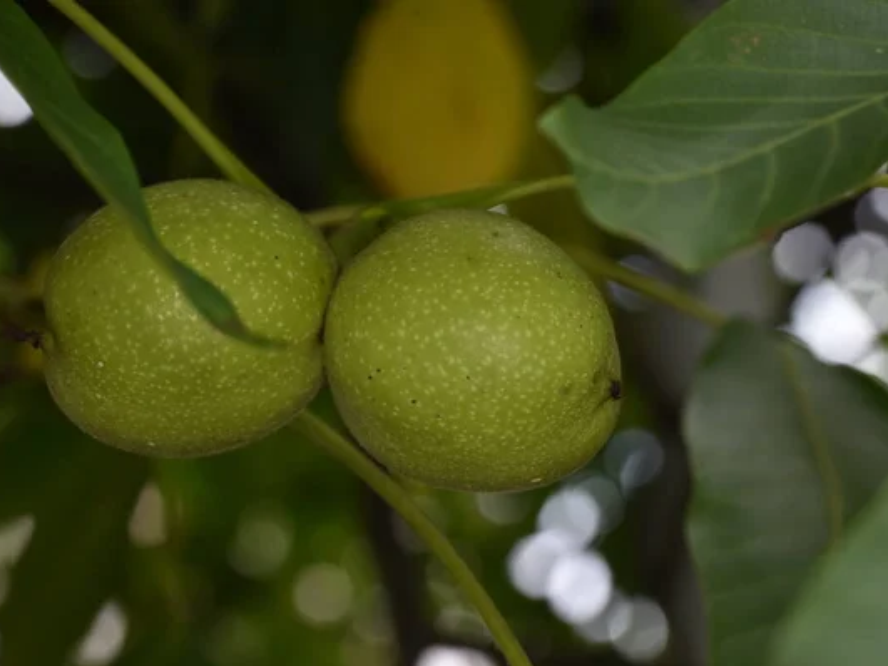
(1) What is the depth value of the green walnut at pixel (x=472, y=355)? Round it. Tell me briefly.
Solution: 0.26 m from the camera.
(2) What does the green walnut at pixel (x=472, y=355) measure across? Round it. Tell me briefly.
Solution: Around 0.04 m across.
